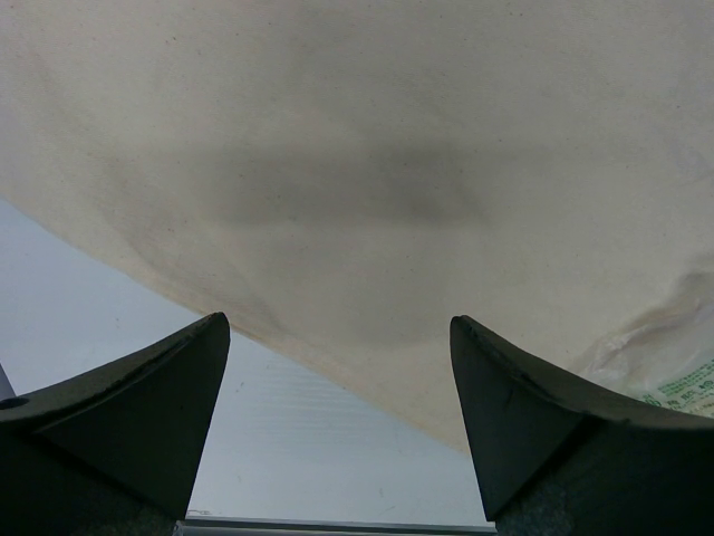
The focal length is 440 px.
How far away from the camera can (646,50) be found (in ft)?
0.529

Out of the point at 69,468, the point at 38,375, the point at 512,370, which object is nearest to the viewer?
the point at 69,468

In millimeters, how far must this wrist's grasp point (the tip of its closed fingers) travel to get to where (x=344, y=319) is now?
73

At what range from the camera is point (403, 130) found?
0.583 ft

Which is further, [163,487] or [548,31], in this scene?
[548,31]

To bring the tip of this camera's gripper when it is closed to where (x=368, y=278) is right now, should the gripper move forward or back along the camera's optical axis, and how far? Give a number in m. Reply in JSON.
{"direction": "forward", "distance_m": 0.061}

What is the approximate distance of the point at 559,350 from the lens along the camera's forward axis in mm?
226

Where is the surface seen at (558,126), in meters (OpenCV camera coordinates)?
(0.082, -0.059, 0.175)

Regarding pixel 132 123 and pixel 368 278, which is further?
pixel 368 278

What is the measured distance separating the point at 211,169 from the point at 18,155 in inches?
3.27

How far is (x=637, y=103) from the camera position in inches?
6.69

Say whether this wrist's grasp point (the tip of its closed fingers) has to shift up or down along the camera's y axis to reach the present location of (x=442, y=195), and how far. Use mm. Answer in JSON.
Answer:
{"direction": "up", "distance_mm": 50}

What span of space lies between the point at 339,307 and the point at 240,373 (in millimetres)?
74

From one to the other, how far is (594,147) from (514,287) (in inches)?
2.74

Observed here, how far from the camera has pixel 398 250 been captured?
20.3cm

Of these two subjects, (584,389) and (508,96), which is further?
(508,96)

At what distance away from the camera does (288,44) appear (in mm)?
164

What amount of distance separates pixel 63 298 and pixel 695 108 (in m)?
0.302

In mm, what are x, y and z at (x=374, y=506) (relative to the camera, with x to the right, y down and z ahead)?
(13, 159, 297)

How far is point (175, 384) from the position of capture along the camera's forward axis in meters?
0.106

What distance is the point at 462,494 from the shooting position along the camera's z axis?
0.288m

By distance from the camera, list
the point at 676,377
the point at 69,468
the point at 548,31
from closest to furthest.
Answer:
1. the point at 69,468
2. the point at 548,31
3. the point at 676,377

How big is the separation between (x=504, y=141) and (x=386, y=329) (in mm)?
105

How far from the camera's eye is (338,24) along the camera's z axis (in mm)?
160

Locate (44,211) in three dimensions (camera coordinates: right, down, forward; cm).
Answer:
(-14.3, -2.8, 19.9)

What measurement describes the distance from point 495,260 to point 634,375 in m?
0.092

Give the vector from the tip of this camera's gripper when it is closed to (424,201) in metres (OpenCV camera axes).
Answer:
(0.035, -0.048, 0.042)
